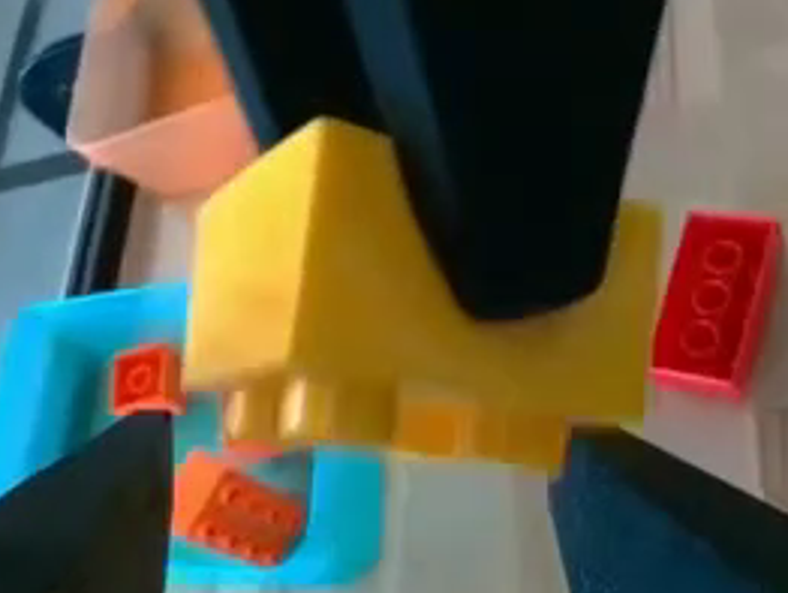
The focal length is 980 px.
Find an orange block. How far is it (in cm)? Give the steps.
Location: (239, 519)
Opposite edges: (219, 551), (250, 479)
Span in pixels = √((250 − 219)² + (551 − 479)²) = 78 px
Real span ≈ 3.0 cm
Depth = focal length × real span / span in pixels = 980 × 3.0 / 78 = 37.7 cm
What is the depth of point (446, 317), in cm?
7.7
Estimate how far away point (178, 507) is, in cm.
38.0
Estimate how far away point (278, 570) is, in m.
0.349
